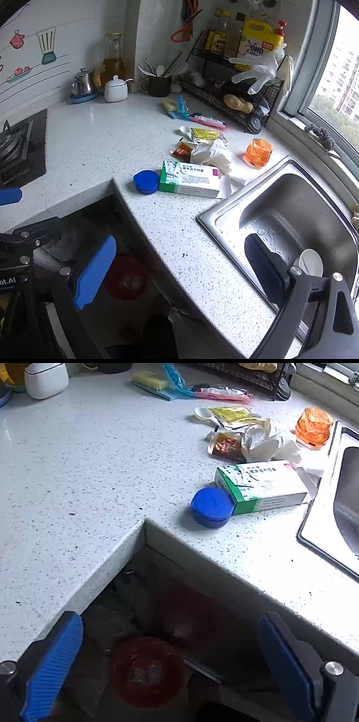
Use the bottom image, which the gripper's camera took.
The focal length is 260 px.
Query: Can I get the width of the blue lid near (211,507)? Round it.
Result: roughly 4 centimetres
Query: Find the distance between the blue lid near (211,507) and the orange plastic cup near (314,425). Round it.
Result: roughly 26 centimetres
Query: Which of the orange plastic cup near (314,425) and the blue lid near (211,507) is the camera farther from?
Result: the orange plastic cup
